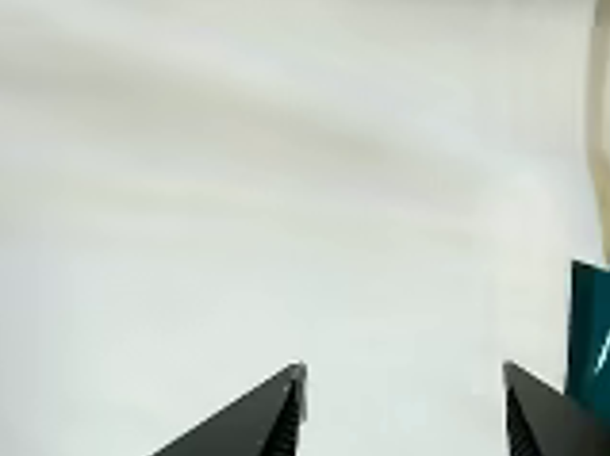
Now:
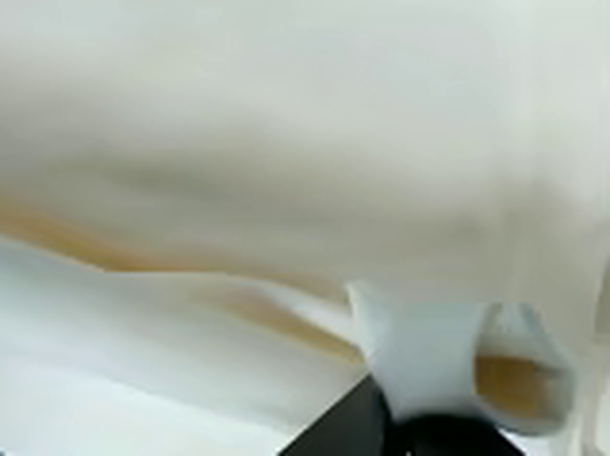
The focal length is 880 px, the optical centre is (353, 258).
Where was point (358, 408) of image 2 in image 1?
on the gripper
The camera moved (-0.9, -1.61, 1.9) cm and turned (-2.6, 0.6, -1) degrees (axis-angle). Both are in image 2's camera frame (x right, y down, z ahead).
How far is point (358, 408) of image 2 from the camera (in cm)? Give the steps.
Match in image 1: it moves with the camera, so can't triangulate
Depth ≈ 14.5 cm
